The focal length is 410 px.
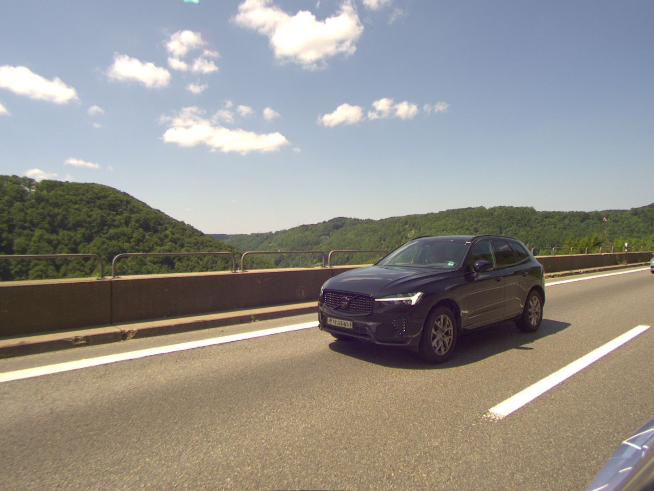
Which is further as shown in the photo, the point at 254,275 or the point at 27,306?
the point at 254,275

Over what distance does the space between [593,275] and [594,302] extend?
29.9 feet

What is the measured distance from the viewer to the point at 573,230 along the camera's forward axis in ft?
132

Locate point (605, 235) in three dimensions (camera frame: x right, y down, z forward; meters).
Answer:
(27.84, -0.96, 41.86)

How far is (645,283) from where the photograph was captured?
15081mm

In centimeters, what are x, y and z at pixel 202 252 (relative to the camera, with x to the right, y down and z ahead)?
(-243, 14, 777)

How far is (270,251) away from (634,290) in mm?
11579

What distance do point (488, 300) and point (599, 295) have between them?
7988mm

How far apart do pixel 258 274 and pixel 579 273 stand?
16.8 meters

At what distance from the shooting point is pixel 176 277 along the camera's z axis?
23.7 ft

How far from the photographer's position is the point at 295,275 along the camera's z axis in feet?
29.7

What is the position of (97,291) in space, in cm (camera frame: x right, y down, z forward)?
(-367, 70, 635)

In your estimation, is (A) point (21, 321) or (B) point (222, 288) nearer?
(A) point (21, 321)

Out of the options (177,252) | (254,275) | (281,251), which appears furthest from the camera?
(281,251)

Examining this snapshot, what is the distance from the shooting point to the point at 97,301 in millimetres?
6341

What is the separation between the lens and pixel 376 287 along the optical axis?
5.21 m

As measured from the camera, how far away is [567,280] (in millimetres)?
16016

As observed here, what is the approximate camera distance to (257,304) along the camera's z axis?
8.42 meters

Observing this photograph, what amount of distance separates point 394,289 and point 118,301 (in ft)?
14.8

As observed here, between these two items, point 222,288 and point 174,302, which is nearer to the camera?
point 174,302

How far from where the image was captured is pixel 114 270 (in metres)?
6.62

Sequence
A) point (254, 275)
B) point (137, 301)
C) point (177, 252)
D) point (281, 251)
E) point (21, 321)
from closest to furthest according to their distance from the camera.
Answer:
point (21, 321) → point (137, 301) → point (177, 252) → point (254, 275) → point (281, 251)

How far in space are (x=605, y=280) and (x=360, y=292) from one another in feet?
49.5
